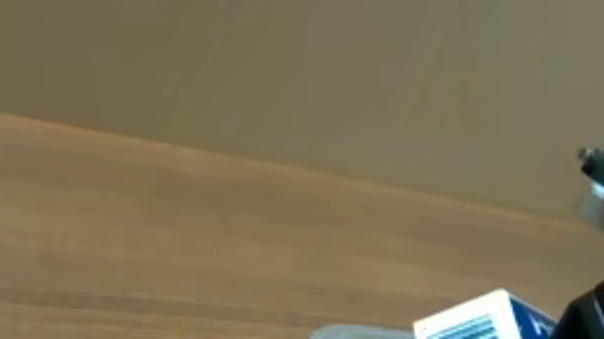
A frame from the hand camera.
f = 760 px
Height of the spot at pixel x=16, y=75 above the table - 3.1 centimeters.
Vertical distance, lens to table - 25.0 centimeters.
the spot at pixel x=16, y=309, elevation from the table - 0.0 centimeters.
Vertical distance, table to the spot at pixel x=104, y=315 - 0.0 centimeters.
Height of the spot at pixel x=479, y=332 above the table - 13.1 centimeters.
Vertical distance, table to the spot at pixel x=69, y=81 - 3.5 centimeters.
